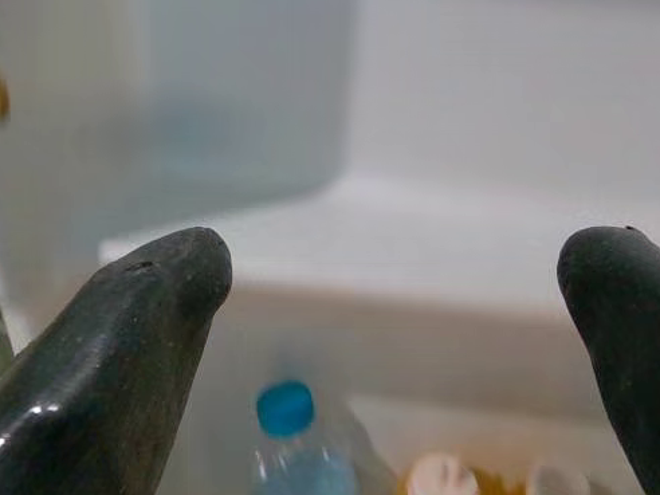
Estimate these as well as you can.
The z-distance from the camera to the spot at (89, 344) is 0.06 meters.
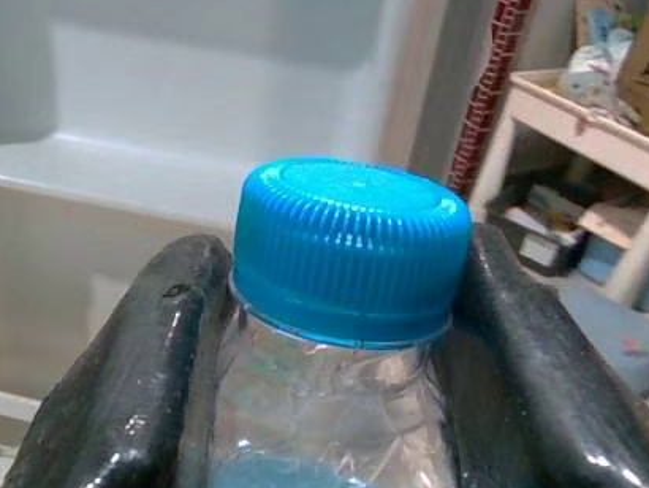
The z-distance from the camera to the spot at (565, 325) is 0.07 meters.
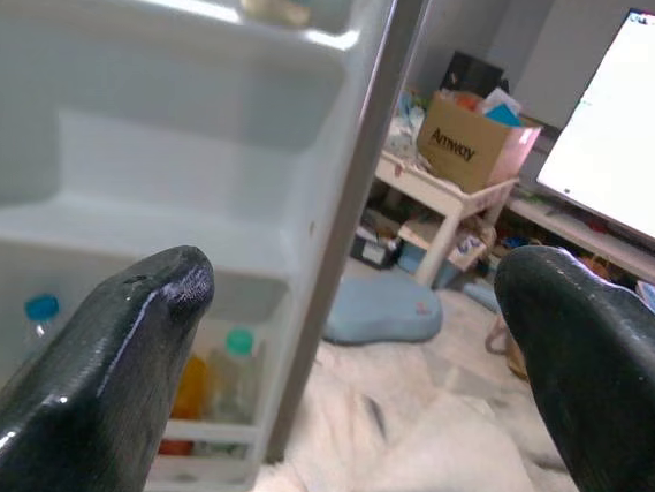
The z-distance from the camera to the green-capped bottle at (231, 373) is 0.55 meters.
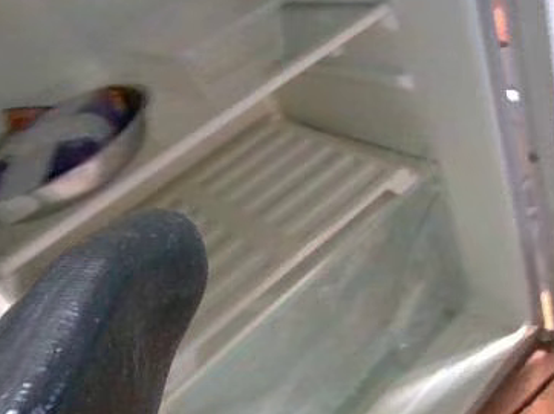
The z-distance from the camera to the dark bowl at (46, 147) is 0.48 meters.
